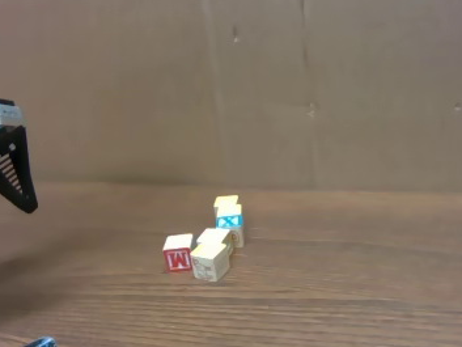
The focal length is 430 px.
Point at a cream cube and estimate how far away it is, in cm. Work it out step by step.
Location: (211, 259)
Endpoints: (210, 244), (210, 280)
Span in pixels = 280 − 244 = 36 px
Actual span ≈ 3.9 cm
Distance from the camera = focal length × actual span ÷ span in pixels = 430 × 3.9 ÷ 36 = 46.6 cm
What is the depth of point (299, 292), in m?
0.421
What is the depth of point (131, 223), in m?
0.607
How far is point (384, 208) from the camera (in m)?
0.565
